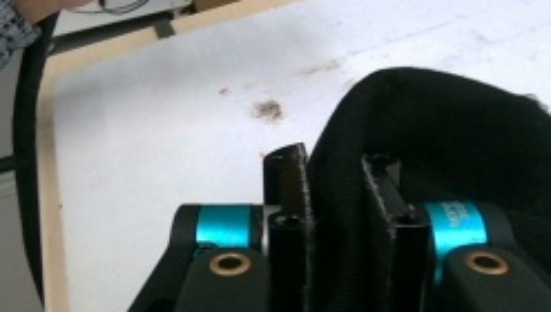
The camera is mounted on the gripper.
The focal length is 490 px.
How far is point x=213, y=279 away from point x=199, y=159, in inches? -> It comes to 11.6 in.
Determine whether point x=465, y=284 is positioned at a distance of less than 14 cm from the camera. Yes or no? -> yes
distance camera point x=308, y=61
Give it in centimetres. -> 44.1 cm, roughly.
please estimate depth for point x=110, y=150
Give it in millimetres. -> Roughly 377 mm from the viewpoint.
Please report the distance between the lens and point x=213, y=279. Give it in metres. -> Looks like 0.066 m.
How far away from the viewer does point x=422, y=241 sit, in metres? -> It's 0.078 m away.
